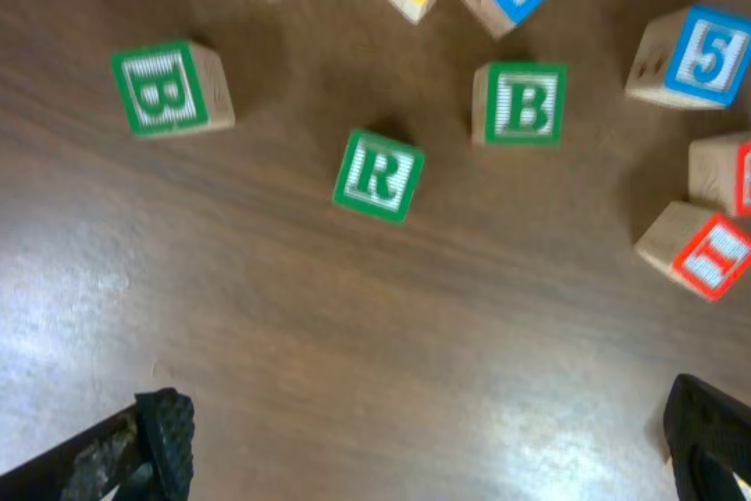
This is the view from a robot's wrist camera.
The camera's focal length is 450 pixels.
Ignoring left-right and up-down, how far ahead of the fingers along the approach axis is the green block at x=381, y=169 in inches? Approx. 4.0 inches
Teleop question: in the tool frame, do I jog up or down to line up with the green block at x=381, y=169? Up
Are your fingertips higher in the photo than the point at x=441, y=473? Yes
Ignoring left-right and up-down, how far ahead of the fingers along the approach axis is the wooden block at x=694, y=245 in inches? Approx. 4.1 inches
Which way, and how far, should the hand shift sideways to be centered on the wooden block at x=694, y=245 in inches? Right by 4.7 inches
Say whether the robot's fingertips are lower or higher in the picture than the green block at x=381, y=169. Lower
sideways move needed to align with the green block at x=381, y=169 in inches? Left by 0.5 inches
